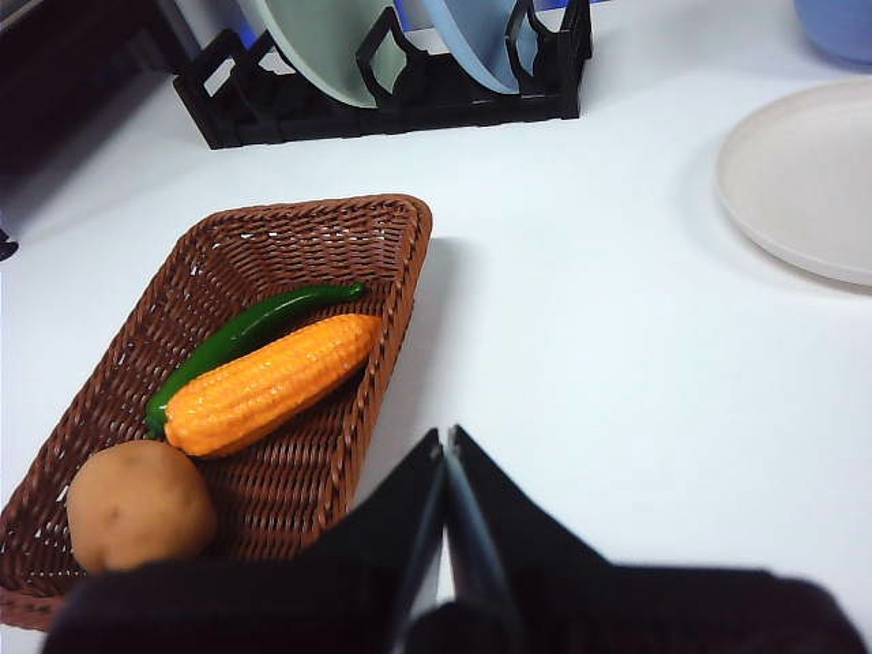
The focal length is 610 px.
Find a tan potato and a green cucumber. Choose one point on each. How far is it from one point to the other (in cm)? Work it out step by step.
Tan potato: pixel (141, 506), depth ≈ 30.5 cm
Green cucumber: pixel (247, 337), depth ≈ 41.1 cm
Difference in the image plane ≈ 8.3 cm
Depth difference = 41.1 - 30.5 = 10.6 cm
Straight-line distance = √(difference in the image plane² + depth difference²) = √(8.3² + 10.6²) = 13.5 cm
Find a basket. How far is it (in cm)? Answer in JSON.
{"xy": [348, 436], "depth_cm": 29.9}
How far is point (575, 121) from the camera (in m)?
0.552
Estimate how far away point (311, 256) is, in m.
0.462
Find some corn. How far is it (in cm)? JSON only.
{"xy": [270, 383], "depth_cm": 35.1}
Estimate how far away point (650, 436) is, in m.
0.335
